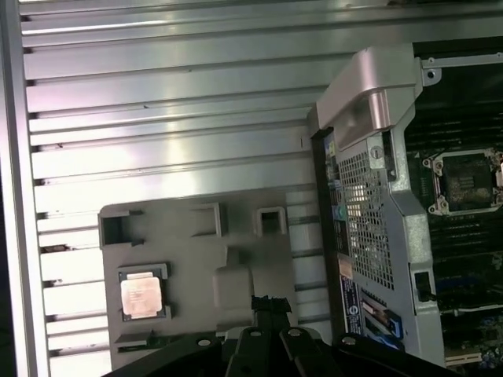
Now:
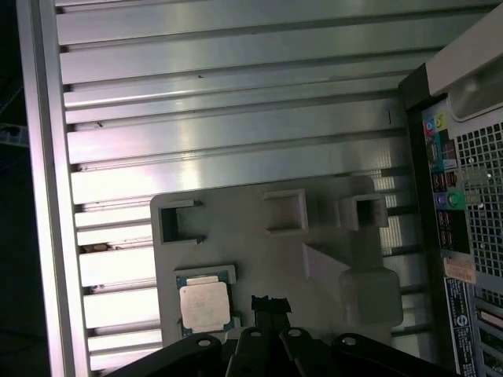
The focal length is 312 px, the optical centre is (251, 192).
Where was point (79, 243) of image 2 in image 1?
[41, 244]
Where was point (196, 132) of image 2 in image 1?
[140, 153]
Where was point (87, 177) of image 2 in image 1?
[49, 190]
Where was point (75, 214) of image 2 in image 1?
[37, 221]
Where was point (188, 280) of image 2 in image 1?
[128, 276]
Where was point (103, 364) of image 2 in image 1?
[59, 344]
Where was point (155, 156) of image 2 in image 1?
[106, 173]
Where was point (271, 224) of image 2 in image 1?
[198, 230]
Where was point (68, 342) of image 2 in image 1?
[30, 326]
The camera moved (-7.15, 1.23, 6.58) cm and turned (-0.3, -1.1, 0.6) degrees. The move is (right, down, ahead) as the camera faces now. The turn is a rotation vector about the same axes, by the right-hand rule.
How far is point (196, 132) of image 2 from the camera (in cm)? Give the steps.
Match in image 1: (140, 153)
Lens distortion: small
Without the rotation = (140, 153) rotated by (0.3, 1.1, -0.6) degrees = (146, 153)
Parallax in x = 146 - 196 = -50 px
Pixels from centre = 146 - 251 = -105 px
Depth = (focal length * move right - pixels from centre * move ahead) / parallax = (312 * (-7.15) - (-105) * 6.58) / (-50) = (-2230.8 - (-690.9)) / (-50) = -1539.9 / (-50) = 30.8 cm
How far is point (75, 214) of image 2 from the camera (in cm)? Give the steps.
Match in image 1: (37, 221)
Lens distortion: small
Without the rotation = (37, 221) rotated by (0.3, 1.1, -0.6) degrees = (46, 221)
Parallax in x = 46 - 75 = -29 px
Pixels from centre = 46 - 251 = -205 px
Depth = (focal length * move right - pixels from centre * move ahead) / parallax = (312 * (-7.15) - (-205) * 6.58) / (-29) = (-2230.8 - (-1348.9)) / (-29) = -881.9 / (-29) = 30.4 cm
